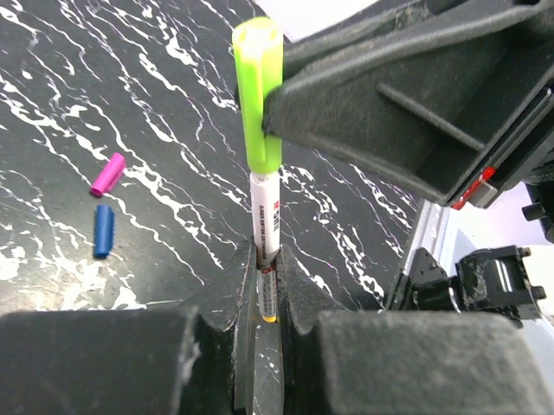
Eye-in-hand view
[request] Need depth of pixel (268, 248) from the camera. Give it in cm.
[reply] 13.0cm or so.
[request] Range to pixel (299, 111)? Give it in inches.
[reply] Roughly 3.6in from the viewpoint.
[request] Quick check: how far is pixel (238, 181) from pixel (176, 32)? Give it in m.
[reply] The distance is about 0.215m.
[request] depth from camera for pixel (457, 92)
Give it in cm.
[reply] It's about 11.4cm away.
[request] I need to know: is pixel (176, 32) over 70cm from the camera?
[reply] No.
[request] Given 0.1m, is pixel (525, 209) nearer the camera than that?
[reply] No.
